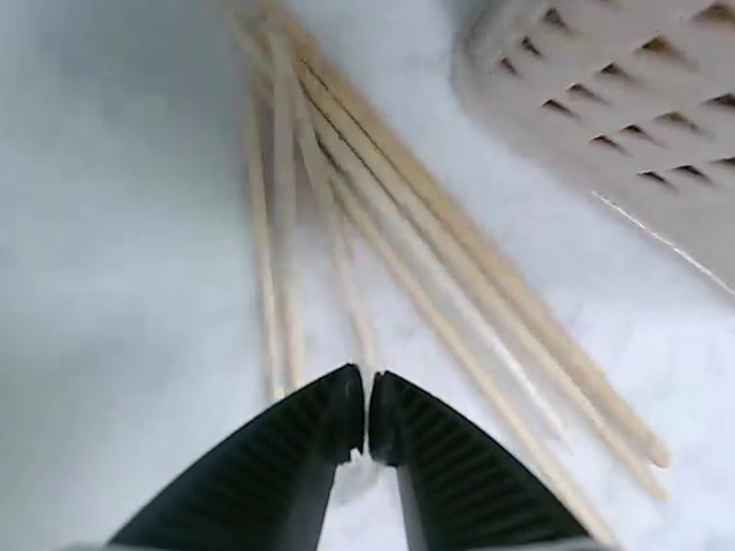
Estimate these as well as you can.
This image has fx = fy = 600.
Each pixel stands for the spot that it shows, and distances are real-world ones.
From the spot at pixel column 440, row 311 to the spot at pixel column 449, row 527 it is 0.105 m.
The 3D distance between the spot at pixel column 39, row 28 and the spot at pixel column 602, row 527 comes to 0.229 m.
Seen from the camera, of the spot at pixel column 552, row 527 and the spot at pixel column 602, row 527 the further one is the spot at pixel column 602, row 527.
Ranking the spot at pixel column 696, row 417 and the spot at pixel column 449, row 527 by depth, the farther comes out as the spot at pixel column 696, row 417.
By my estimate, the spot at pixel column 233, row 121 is 0.181 m from the camera.
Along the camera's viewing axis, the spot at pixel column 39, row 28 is 0.176 m out.
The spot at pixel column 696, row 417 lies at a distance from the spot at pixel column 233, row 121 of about 0.174 m.
